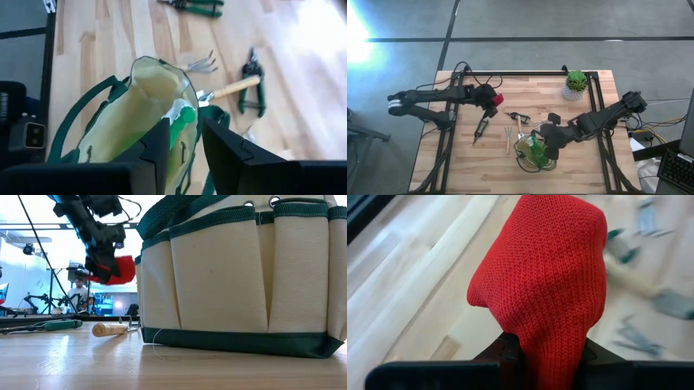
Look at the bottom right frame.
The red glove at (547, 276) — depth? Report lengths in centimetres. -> 6.7 centimetres
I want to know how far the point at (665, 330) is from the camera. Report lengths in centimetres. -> 24.6 centimetres
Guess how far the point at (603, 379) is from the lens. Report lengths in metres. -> 0.047 metres
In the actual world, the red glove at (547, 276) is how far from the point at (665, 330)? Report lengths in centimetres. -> 27.0 centimetres
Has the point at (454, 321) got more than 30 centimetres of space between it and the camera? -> no
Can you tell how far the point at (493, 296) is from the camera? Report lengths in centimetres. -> 7.8 centimetres
